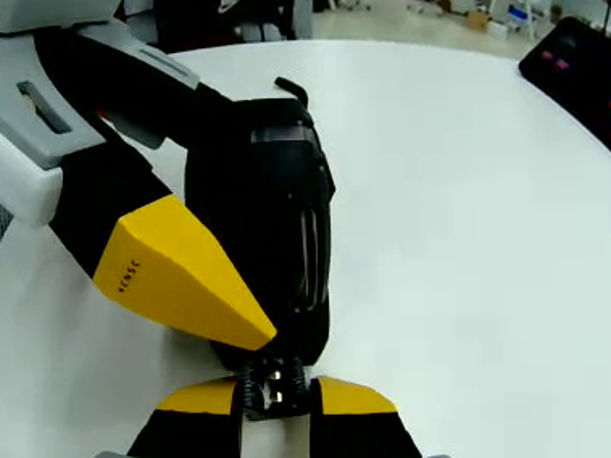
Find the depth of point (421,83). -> 33.1 cm
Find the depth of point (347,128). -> 25.9 cm
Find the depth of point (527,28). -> 280.0 cm
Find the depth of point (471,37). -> 262.7 cm
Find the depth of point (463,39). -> 252.5 cm
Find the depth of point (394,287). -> 16.4 cm
